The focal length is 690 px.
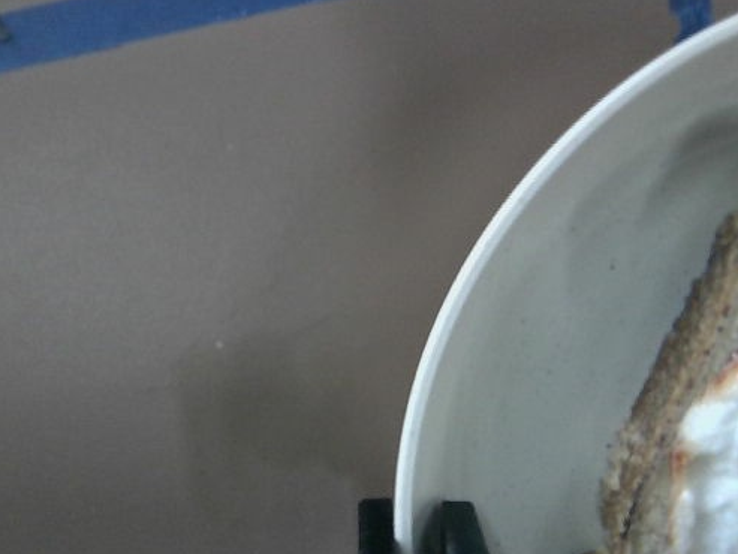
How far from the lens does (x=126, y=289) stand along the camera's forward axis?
0.142 meters

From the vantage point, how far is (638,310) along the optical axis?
0.155 meters

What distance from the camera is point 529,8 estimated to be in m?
0.144

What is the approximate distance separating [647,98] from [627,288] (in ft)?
0.144

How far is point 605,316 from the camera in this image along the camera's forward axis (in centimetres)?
15.4

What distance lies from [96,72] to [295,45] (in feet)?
0.126

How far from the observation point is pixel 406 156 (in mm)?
146

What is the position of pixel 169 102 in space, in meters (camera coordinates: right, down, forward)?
(-0.039, -0.034, 0.137)

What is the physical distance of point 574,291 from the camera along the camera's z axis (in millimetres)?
151

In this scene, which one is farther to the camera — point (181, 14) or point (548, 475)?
point (548, 475)

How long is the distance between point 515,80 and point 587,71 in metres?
0.016

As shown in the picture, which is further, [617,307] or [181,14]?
[617,307]

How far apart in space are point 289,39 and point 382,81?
0.020 meters

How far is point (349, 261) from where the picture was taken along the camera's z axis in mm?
149

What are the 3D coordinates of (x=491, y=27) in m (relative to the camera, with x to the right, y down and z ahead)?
(0.025, -0.051, 0.144)

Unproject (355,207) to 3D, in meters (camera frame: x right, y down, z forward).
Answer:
(-0.003, -0.015, 0.147)

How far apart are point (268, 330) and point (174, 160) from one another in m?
0.040

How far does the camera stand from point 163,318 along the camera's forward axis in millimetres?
145

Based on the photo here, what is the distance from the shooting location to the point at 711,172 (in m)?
0.149

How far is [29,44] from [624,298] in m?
0.132

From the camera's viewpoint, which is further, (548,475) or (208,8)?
(548,475)
